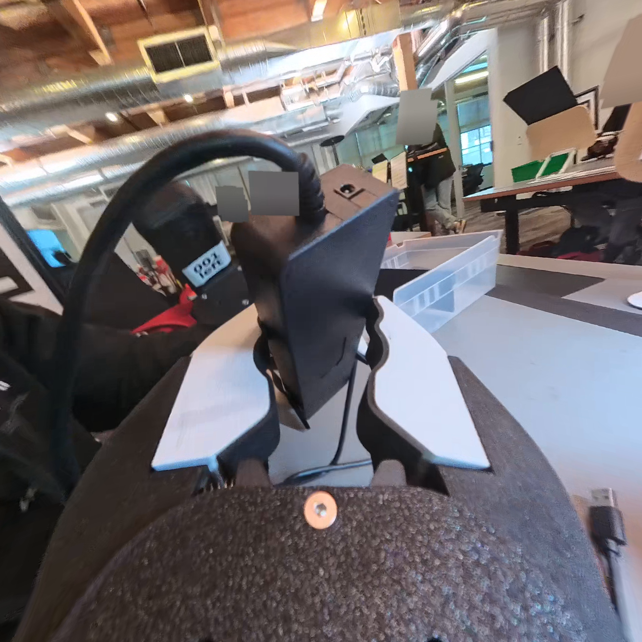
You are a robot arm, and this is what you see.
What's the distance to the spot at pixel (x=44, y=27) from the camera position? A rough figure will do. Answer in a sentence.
Along the camera's viewing axis, the spot at pixel (x=44, y=27) is 268 centimetres out.
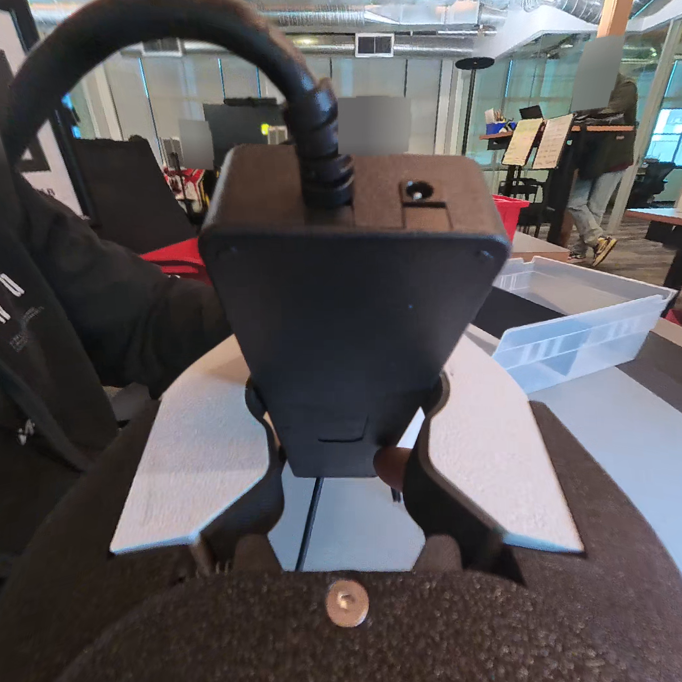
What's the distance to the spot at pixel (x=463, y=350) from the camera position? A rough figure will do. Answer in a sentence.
Along the camera's viewing axis, the spot at pixel (x=463, y=350) is 11 centimetres out.
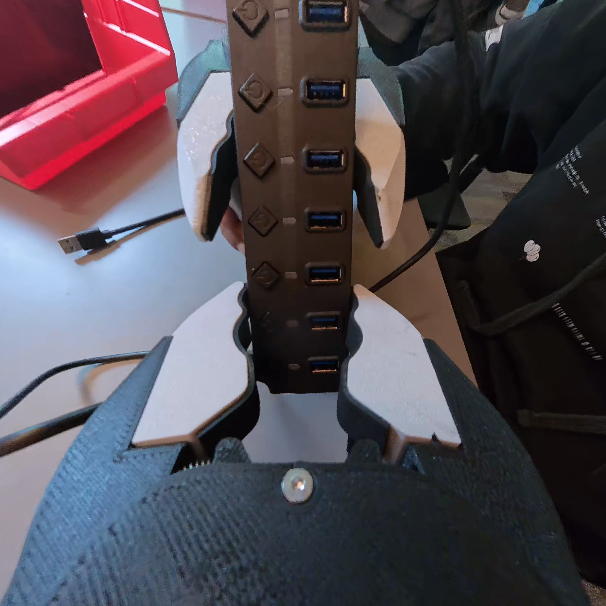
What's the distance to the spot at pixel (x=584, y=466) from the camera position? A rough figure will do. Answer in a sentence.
Along the camera's viewing axis, the spot at pixel (x=584, y=466) is 18 centimetres out.
